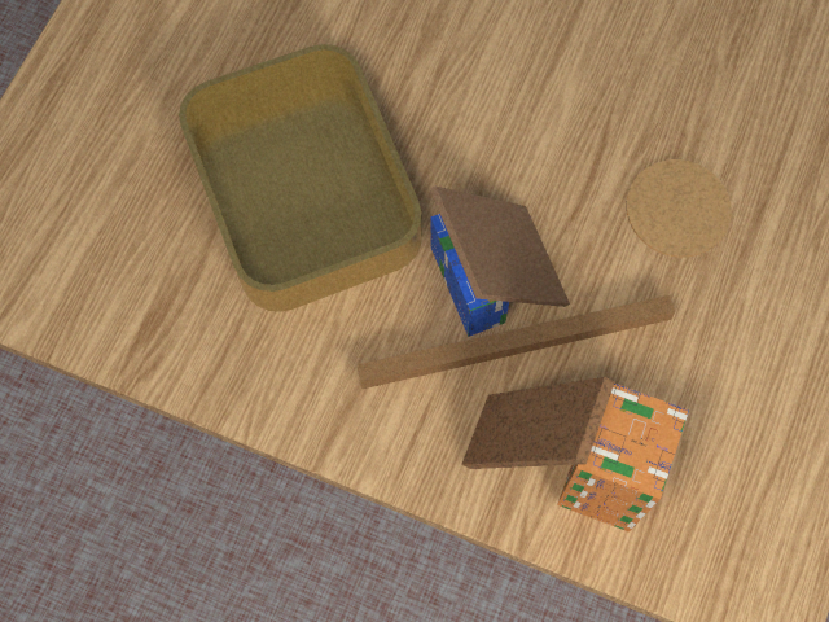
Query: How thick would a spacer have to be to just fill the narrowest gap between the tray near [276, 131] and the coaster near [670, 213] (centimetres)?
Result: 20.1
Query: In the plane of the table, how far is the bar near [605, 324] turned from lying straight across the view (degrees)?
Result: 13
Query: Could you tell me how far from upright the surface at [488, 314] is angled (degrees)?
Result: 0
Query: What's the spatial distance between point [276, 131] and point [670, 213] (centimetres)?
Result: 39.4
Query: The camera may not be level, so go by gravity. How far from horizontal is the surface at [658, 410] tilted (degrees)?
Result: 0
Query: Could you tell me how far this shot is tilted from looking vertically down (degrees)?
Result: 19
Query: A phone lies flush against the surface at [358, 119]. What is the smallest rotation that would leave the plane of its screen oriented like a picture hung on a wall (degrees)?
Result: 89
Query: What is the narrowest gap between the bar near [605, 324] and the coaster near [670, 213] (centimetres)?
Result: 4.9
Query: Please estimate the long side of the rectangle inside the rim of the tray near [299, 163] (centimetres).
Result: 21.4
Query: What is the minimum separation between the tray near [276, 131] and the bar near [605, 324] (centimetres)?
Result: 8.0
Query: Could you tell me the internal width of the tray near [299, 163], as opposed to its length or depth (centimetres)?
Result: 16.6
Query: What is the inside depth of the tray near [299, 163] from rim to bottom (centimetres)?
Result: 4.9
